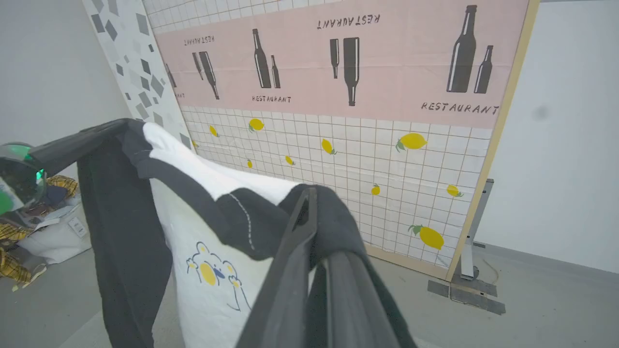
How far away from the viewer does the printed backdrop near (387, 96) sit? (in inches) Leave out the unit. 26.3
